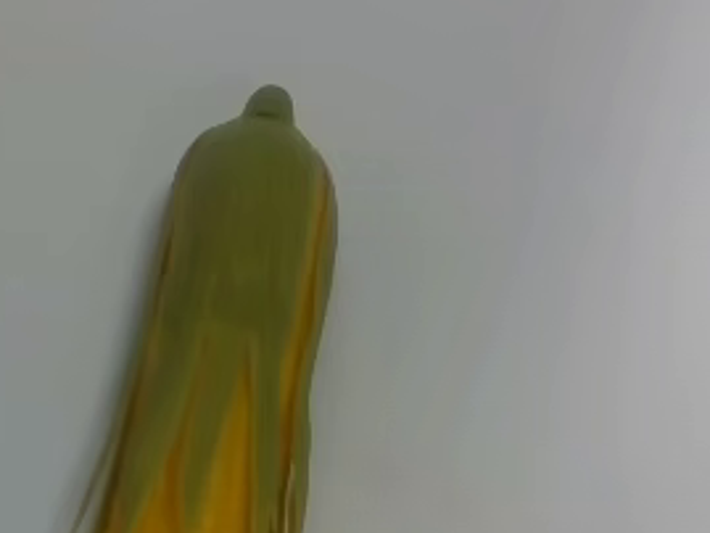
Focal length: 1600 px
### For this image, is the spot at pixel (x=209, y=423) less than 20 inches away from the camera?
yes

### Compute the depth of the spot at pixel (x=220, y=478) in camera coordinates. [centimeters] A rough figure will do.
~38 centimeters

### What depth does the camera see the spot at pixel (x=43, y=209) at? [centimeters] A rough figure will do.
~49 centimeters

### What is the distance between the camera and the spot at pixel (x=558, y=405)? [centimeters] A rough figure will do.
~45 centimeters

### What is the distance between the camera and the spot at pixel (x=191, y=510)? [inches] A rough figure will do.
~15 inches

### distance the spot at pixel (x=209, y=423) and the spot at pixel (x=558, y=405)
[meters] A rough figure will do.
~0.11 meters

